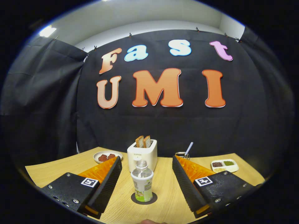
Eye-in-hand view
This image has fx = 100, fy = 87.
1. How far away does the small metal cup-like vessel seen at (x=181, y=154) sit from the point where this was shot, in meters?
around 0.508 m
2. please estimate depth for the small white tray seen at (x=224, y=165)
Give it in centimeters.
around 33.3 cm
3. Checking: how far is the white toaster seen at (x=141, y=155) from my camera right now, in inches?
around 15.3 in
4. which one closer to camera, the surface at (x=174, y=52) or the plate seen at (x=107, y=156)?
the plate seen at (x=107, y=156)
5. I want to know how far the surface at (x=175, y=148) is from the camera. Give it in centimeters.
around 57.3 cm
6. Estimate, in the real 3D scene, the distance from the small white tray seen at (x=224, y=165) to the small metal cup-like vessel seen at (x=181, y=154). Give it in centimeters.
around 26.9 cm
